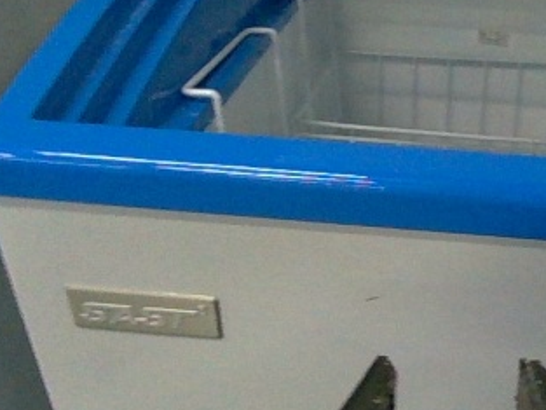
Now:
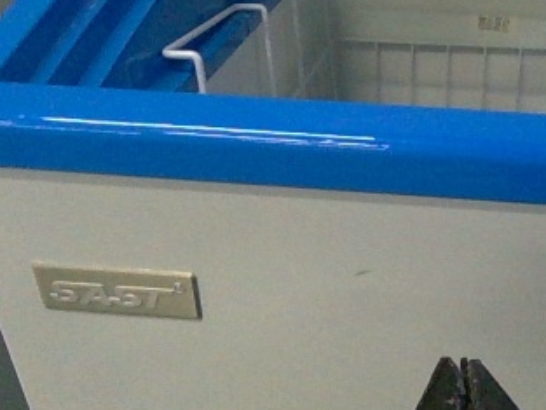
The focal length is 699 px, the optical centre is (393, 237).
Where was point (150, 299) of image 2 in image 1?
[174, 319]
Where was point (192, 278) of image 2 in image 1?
[214, 301]
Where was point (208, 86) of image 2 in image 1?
[225, 118]
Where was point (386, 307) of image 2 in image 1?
[393, 330]
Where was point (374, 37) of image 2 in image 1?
[377, 50]
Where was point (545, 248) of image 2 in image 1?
[540, 278]
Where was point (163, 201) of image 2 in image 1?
[188, 232]
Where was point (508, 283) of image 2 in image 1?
[506, 309]
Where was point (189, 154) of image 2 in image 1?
[213, 190]
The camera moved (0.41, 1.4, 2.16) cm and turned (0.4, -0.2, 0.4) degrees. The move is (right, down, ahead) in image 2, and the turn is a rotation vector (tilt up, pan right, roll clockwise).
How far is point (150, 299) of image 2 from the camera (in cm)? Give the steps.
Match in image 1: (174, 319)
Lens distortion: small
Without the rotation = (174, 319) rotated by (-0.4, 0.2, -0.4) degrees = (177, 325)
Parallax in x = 177 − 150 = 27 px
Pixels from centre = 177 − 393 = -216 px
Depth = (focal length × move right − pixels from centre × move ahead) / parallax = (699 × 0.41 − (-216) × 2.16) / 27 = (286.59 − (-466.56)) / 27 = 753.15 / 27 = 27.9 cm
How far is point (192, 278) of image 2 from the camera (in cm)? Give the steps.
Match in image 1: (214, 301)
Lens distortion: small
Without the rotation = (214, 301) rotated by (-0.4, 0.2, -0.4) degrees = (217, 307)
Parallax in y = 307 − 278 = 29 px
Pixels from centre = 307 − 237 = 70 px
Depth = (focal length × move down − pixels from centre × move ahead) / parallax = (699 × 1.4 − 70 × 2.16) / 29 = (978.6 − 151.2) / 29 = 827.4 / 29 = 28.5 cm
